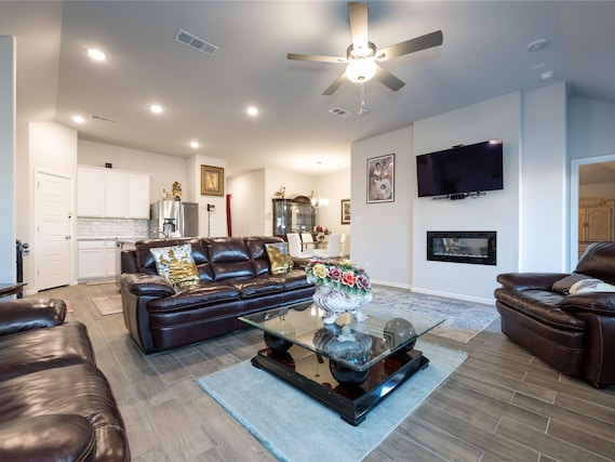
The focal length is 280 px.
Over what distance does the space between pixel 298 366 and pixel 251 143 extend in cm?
523

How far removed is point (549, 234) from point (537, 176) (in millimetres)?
781

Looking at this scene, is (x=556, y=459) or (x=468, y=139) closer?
(x=556, y=459)

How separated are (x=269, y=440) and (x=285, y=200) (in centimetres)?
746

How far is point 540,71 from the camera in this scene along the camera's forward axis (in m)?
3.34

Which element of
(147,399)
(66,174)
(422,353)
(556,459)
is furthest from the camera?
(66,174)

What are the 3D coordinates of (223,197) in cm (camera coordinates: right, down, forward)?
(-224, -89, 762)

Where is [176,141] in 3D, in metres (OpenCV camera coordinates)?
(-2.80, -1.92, 6.13)

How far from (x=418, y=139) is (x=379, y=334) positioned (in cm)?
390

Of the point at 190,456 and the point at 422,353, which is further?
the point at 422,353

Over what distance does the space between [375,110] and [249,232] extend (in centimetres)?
582

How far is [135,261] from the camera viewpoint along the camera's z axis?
3081mm

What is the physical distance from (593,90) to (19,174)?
27.3 feet

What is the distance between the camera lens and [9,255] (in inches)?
106

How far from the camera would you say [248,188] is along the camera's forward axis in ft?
30.3

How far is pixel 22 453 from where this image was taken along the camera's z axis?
0.54 m

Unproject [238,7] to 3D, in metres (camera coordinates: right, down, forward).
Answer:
(-0.58, -1.89, 2.42)

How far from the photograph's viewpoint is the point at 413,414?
1671 millimetres

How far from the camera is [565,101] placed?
11.8ft

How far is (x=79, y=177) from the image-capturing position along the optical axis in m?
5.77

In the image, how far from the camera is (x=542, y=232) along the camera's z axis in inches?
148

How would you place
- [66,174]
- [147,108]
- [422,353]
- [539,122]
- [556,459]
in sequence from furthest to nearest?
1. [66,174]
2. [147,108]
3. [539,122]
4. [422,353]
5. [556,459]
